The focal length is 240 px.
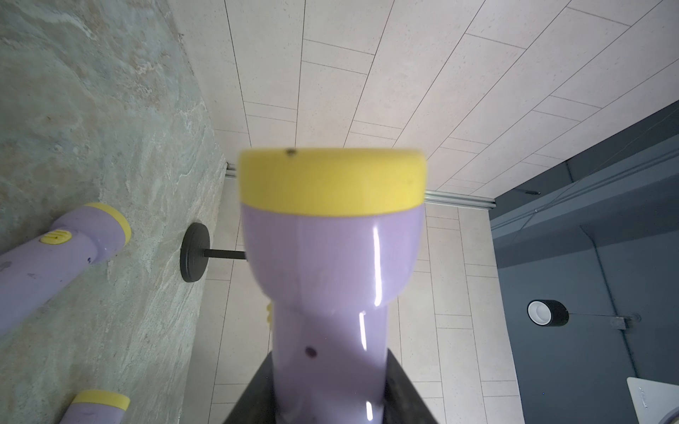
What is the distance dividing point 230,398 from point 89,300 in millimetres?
467

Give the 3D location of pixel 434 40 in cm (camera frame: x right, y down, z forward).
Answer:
(17.7, -28.8, 39.8)

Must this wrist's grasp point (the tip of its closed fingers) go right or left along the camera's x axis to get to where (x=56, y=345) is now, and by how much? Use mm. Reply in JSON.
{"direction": "left", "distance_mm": 242}

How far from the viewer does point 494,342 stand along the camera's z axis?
2.434 ft

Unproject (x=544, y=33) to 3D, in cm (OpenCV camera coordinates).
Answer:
(34.5, -28.4, 38.0)

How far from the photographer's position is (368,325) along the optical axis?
0.221ft

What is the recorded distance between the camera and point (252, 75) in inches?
18.35

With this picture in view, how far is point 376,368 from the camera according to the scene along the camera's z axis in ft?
0.237

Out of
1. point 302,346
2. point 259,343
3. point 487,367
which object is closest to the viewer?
point 302,346

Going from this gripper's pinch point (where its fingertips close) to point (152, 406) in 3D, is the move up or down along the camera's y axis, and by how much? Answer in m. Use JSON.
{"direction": "down", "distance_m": 0.224}

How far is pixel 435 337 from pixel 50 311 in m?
0.795

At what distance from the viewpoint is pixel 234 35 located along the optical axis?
0.400 meters

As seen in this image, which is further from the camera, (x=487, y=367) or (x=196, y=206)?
(x=487, y=367)

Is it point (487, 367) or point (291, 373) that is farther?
point (487, 367)

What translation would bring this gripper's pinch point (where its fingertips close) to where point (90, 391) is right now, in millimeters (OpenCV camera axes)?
(-233, 103, 134)

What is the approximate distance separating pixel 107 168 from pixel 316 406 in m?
0.310

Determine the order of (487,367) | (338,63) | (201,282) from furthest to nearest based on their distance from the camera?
(487,367) > (201,282) > (338,63)

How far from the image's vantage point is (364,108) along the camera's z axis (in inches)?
20.90

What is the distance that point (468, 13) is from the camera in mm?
362

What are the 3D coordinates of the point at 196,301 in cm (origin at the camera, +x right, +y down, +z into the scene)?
(-29.5, 16.2, 52.5)

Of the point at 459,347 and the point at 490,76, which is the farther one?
the point at 459,347

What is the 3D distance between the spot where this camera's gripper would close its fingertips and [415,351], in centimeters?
70.9

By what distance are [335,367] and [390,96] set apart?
0.536 m

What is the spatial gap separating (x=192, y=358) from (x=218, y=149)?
48.3 centimetres

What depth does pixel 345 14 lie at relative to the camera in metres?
0.369

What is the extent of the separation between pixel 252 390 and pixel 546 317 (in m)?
2.243

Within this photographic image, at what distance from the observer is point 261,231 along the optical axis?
0.202ft
